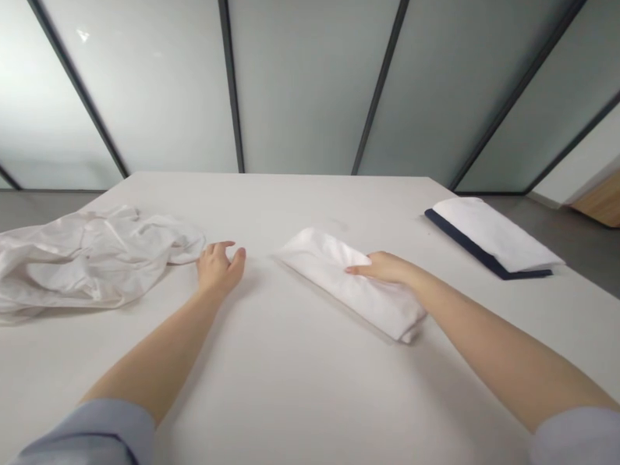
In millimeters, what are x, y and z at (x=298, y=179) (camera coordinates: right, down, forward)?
(-45, -247, 848)

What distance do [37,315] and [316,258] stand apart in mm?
483

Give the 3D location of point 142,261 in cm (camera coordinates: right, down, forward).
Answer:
(-32.6, 7.6, 44.6)

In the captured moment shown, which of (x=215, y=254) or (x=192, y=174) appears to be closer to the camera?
(x=215, y=254)

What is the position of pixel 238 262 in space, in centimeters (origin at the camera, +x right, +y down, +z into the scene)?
(-12.8, 7.0, 41.8)

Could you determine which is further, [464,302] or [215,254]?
[215,254]

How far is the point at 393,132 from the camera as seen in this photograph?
200.2cm

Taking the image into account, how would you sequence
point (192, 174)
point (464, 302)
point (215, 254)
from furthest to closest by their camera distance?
1. point (192, 174)
2. point (215, 254)
3. point (464, 302)

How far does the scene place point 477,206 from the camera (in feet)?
2.180

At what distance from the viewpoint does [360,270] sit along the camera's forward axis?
1.479ft

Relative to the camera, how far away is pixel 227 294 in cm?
39.8

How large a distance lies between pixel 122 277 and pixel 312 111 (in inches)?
74.17

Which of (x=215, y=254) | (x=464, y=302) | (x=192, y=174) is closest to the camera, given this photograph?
(x=464, y=302)

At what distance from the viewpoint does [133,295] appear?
39.5 cm

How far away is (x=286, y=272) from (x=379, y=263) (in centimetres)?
17.7

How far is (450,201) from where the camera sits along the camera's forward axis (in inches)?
27.21

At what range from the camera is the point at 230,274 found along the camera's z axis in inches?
15.84

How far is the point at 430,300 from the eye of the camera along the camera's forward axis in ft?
1.197

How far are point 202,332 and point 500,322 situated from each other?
38.9cm

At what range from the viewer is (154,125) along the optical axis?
1694 mm

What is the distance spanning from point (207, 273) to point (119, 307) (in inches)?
6.38

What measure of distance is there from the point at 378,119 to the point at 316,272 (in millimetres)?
1963
